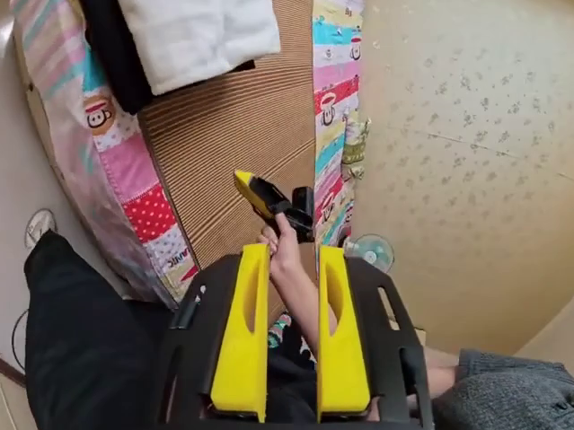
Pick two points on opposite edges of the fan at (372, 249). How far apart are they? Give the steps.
Real span ≈ 40.1 cm
Opposite edges: (355, 240), (393, 260)
Span in the image = √((393 - 355)² + (260 - 240)²) = 43 px
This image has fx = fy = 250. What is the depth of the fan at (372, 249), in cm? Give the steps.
Depth = focal length × real span / span in the image = 250 × 40.1 / 43 = 233.1 cm
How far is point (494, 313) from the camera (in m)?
2.303
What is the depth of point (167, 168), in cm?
59.7
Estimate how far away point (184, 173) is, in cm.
65.5
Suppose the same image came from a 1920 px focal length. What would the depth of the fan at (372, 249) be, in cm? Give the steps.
Depth = focal length × real span / span in the image = 1920 × 40.1 / 43 = 1790.5 cm
